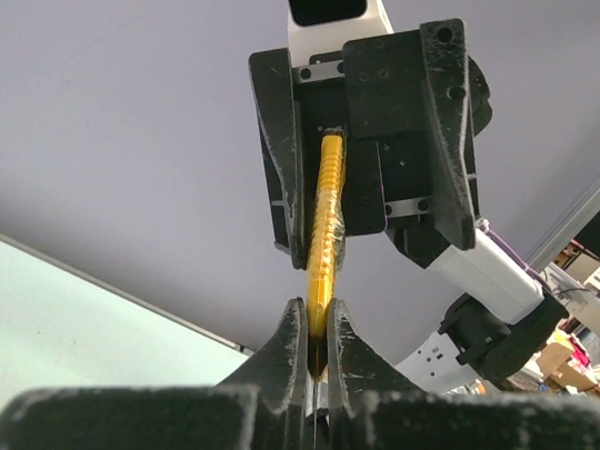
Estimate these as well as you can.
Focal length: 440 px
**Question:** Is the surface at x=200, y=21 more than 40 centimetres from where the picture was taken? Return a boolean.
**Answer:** true

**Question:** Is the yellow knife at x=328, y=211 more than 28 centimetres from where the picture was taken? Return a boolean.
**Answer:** false

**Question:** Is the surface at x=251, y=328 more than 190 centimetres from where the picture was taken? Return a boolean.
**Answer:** false

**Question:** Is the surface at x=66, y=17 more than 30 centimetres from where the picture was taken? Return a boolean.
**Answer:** true

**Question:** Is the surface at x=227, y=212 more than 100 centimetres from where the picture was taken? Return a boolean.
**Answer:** false

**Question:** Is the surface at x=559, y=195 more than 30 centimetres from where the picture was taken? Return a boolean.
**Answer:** true

